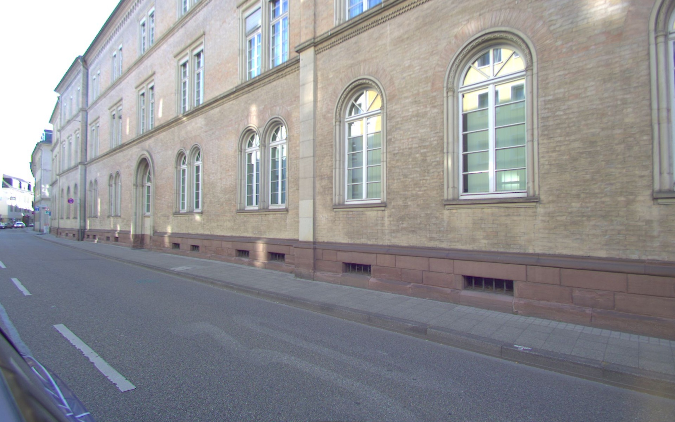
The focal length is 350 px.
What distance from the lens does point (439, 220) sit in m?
6.54

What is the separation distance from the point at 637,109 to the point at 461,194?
2661 millimetres

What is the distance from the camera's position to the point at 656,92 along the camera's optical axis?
14.7ft

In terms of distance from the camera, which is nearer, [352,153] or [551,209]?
[551,209]

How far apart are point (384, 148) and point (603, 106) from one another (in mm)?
3688

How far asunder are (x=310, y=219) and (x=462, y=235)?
3901 millimetres

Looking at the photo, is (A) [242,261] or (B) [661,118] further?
(A) [242,261]

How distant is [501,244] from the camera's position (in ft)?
19.0

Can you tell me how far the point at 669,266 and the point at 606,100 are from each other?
88.6 inches

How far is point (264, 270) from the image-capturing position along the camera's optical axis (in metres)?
10.6

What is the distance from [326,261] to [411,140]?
3417 millimetres

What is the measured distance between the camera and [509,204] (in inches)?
224

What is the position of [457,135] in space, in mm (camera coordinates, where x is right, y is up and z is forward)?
(2297, 1317, 6416)

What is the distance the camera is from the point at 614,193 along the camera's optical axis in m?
4.78

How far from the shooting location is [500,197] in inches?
236

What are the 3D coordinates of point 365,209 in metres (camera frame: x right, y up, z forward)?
(0.72, 0.01, 7.74)

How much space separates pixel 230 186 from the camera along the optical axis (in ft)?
40.7

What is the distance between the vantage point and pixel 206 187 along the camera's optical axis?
13.6 metres

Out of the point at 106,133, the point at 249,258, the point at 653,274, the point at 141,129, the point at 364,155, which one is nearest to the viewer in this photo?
the point at 653,274

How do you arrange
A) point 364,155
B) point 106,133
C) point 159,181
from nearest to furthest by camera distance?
point 364,155 < point 159,181 < point 106,133

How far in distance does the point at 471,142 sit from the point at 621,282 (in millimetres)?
3323

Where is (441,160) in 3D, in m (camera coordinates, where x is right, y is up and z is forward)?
(2.04, 0.89, 6.55)
